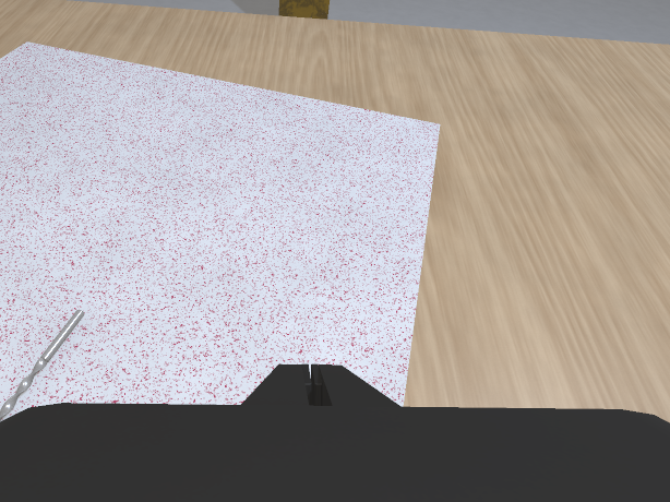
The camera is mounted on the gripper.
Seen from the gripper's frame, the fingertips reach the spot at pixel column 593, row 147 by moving 27.2cm right, 10.5cm up and 28.6cm forward.
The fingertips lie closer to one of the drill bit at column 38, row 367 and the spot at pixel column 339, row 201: the drill bit at column 38, row 367.
